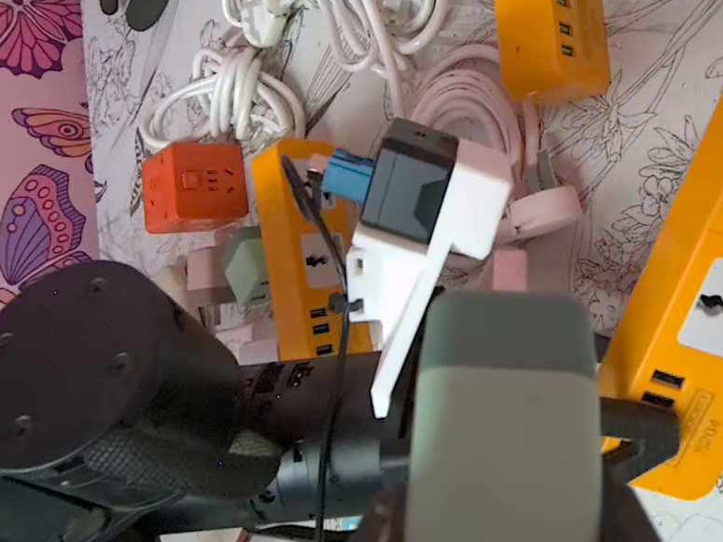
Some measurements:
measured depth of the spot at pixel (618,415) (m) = 0.222
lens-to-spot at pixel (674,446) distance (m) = 0.220
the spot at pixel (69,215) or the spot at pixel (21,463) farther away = spot at pixel (69,215)
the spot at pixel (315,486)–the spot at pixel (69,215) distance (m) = 0.749
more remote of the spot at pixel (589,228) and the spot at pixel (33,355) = spot at pixel (589,228)
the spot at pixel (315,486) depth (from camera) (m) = 0.255
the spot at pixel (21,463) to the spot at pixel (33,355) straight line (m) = 0.028
